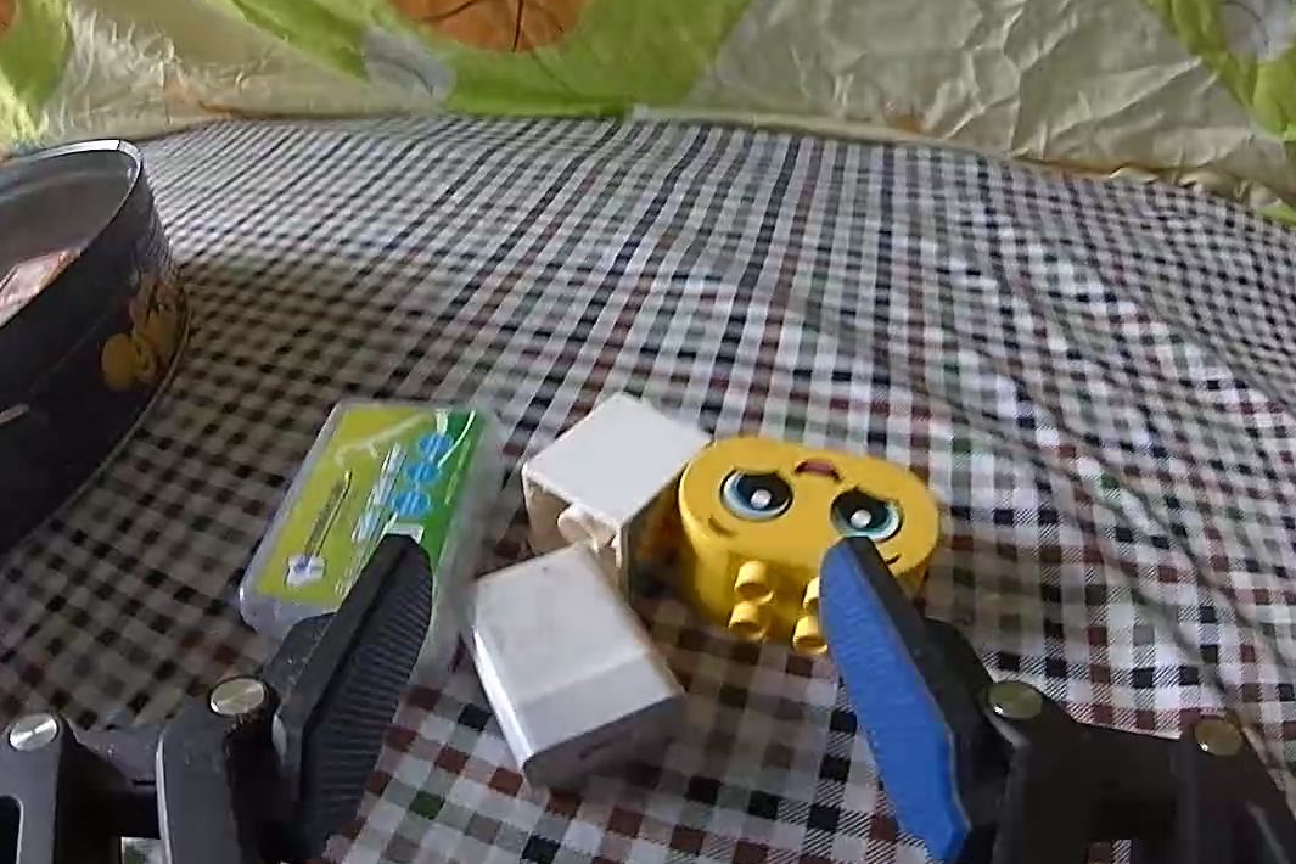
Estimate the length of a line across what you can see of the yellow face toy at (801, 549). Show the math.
Physical span: about 4.8 cm
Edges: (784, 642), (820, 449)
Span in pixels = sqrt((820 - 784)^2 + (642 - 449)^2) = 196 px
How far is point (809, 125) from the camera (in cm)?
43.2
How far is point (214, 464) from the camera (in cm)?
22.4
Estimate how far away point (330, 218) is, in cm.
37.2
